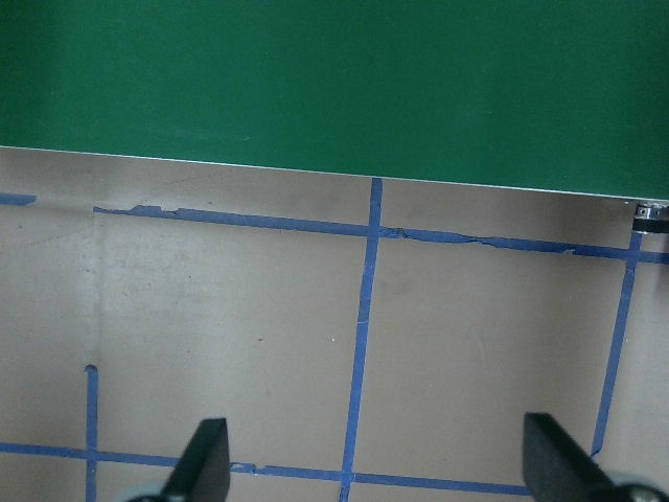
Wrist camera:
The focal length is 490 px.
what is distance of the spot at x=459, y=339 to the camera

45.3 cm

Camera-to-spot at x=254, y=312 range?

44.8 cm

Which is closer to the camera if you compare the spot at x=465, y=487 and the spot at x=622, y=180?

the spot at x=622, y=180

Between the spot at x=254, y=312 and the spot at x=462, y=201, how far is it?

21.4 cm

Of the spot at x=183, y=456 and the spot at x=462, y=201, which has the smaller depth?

the spot at x=183, y=456

